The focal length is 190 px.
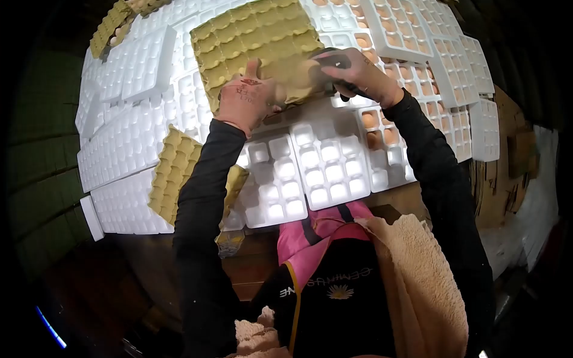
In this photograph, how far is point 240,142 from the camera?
0.262 meters

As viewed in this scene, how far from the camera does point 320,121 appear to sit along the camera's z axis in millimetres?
466

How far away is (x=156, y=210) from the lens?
50.9 cm

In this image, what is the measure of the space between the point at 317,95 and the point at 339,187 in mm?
292

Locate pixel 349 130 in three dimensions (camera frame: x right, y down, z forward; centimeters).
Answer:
(16.7, -12.8, 46.3)

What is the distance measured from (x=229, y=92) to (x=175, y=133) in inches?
11.71

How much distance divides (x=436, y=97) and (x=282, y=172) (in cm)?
58.9

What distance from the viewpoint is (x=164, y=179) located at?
1.582ft

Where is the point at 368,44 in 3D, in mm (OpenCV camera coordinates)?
(254, -418, 420)

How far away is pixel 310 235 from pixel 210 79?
0.449m

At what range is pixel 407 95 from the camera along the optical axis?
0.683ft

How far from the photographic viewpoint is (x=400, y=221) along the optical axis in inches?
9.50

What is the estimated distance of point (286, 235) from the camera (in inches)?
21.80

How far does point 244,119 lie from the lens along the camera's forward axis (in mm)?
253

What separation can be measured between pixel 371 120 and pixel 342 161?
0.158m

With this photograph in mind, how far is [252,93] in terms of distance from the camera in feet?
0.841

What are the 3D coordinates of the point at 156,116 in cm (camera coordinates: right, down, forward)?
(-43.5, -20.5, 47.9)

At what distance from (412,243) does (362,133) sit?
0.342m
